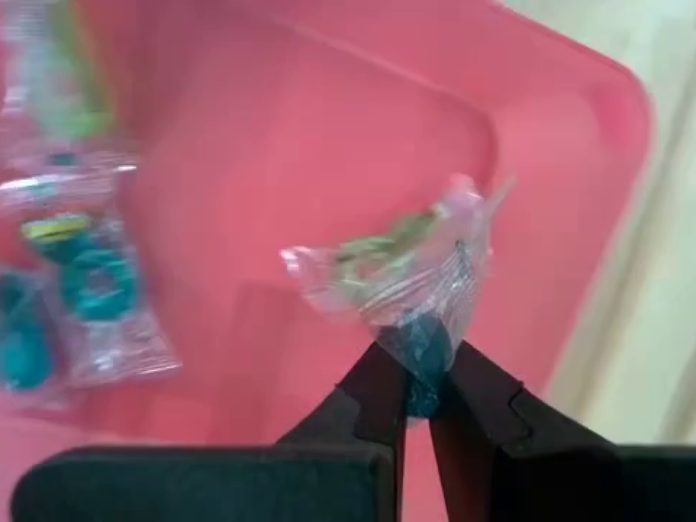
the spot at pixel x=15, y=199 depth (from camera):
15.6cm
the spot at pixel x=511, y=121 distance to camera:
18.4cm
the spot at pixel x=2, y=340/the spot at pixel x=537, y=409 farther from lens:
the spot at pixel x=2, y=340
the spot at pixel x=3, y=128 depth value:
15.5cm
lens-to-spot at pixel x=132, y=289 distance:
17.1cm
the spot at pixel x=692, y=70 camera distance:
18.9cm
